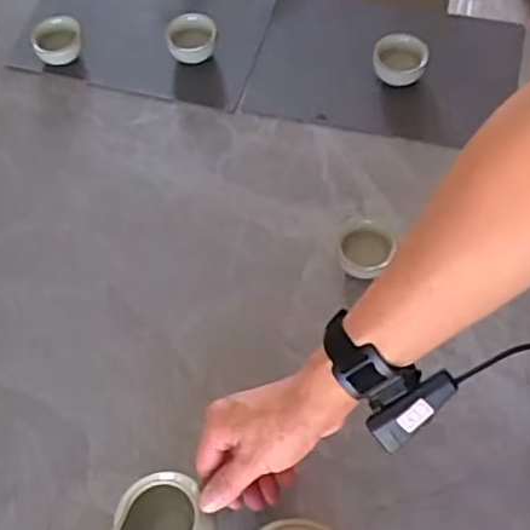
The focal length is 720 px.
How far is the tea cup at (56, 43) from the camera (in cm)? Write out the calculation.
Opposite edges: (30, 40), (82, 40)
Actual size ≈ 6.1 cm
Size in pixels = 82 − 30 = 52 px
Distance from the camera = focal length × actual size ÷ size in pixels = 720 × 6.1 ÷ 52 = 84.5 cm
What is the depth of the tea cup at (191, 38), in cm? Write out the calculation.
Opposite edges: (165, 34), (217, 34)
Actual size ≈ 6.1 cm
Size in pixels = 217 − 165 = 52 px
Distance from the camera = focal length × actual size ÷ size in pixels = 720 × 6.1 ÷ 52 = 84.5 cm
